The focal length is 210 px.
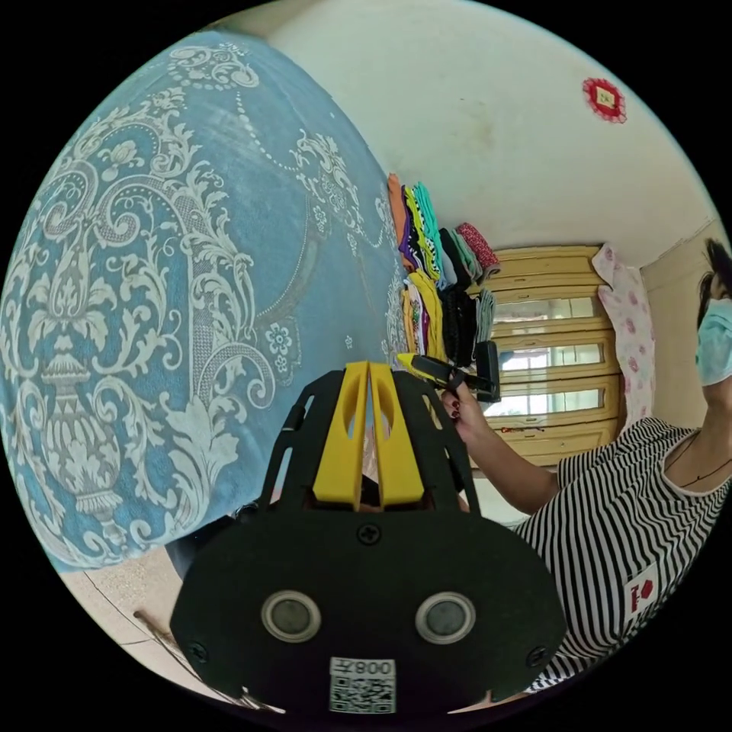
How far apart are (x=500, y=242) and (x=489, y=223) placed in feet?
1.348

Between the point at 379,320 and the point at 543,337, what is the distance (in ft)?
6.628

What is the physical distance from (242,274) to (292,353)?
140 mm

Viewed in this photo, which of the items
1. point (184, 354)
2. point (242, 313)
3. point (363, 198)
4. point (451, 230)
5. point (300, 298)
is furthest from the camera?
point (451, 230)

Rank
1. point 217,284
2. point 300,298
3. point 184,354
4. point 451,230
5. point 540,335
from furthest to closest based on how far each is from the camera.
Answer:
point 540,335
point 451,230
point 300,298
point 217,284
point 184,354

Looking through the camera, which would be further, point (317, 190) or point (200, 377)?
point (317, 190)

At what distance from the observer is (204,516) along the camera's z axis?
15.6cm

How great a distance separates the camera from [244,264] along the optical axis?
242 mm

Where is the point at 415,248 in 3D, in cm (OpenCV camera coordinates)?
(24.2, -62.7, 96.7)

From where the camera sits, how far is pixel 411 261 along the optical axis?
1.013m

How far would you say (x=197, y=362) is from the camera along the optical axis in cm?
18.7

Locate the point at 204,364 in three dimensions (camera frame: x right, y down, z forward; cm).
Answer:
(-17.9, -0.8, 19.5)

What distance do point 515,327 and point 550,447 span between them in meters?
1.345

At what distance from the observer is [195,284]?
18.2 cm

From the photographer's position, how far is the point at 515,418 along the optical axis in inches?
75.71

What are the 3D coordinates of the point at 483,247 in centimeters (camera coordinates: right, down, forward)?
(89.0, -95.0, 133.4)

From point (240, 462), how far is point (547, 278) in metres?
2.601

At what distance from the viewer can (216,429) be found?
0.644 feet

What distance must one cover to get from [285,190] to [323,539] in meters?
0.491

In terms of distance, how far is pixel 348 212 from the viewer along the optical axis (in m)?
0.533

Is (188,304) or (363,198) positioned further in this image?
(363,198)

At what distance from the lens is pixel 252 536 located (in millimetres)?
43

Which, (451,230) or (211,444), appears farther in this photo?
(451,230)
